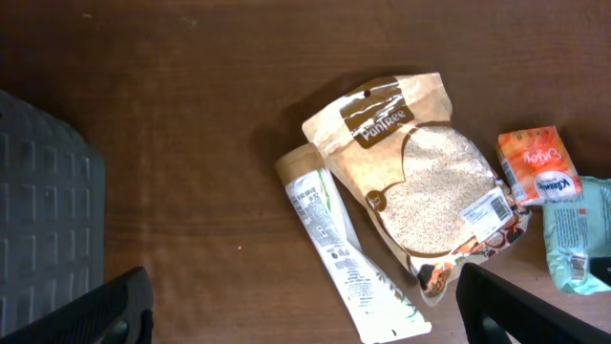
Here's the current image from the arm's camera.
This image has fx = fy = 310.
The lid appears at a camera distance of 11.7 inches.
Lining the jaws up with the white tube requires a translation of 3.2 inches to the right and 7.5 inches down.
Taken left-right from the claw, the small orange carton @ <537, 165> is located 9.2 inches to the right.
Taken left-right from the claw, the snack pouch @ <576, 219> is located 10.6 inches to the right.
To line the gripper up with the brown rice pouch @ <412, 168>, it needs to move 4.5 inches to the right.
